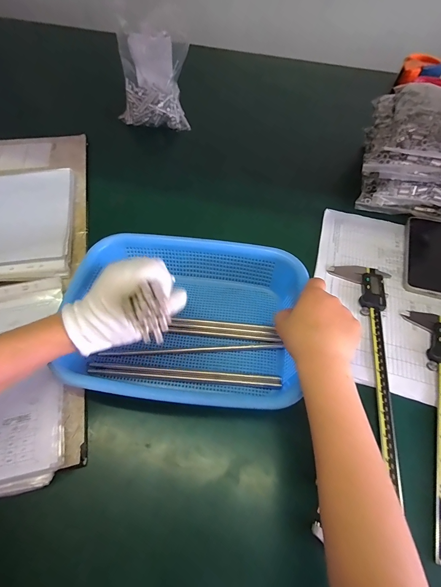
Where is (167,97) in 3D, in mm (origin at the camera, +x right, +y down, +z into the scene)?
(-109, -405, 613)

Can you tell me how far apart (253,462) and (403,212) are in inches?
18.72

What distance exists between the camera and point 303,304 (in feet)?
1.06

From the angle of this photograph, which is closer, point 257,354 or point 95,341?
point 95,341

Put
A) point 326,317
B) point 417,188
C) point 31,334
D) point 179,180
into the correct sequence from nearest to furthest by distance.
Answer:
point 31,334
point 326,317
point 417,188
point 179,180

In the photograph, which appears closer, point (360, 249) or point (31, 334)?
point (31, 334)

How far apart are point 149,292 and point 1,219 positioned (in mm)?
395

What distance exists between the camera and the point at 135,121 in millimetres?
656

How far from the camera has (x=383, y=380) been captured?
0.37 metres

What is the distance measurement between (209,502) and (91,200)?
1.651 feet

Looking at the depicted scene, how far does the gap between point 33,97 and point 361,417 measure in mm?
1347

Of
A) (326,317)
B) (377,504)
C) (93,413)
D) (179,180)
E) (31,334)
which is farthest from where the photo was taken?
(179,180)

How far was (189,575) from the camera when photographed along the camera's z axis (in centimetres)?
29.5

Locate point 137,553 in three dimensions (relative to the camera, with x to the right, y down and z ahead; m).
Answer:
(-0.086, 0.269, 0.307)

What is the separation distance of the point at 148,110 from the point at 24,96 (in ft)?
2.30

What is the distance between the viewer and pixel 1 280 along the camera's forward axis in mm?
406

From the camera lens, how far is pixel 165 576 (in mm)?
299

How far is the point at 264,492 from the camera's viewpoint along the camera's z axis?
1.025 feet

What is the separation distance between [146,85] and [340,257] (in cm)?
54.9

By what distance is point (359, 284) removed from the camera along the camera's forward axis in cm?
45.0

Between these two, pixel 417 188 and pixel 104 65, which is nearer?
pixel 417 188

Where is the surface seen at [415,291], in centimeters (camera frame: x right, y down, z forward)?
(28.9, -0.3, 44.0)

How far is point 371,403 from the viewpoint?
0.36 m
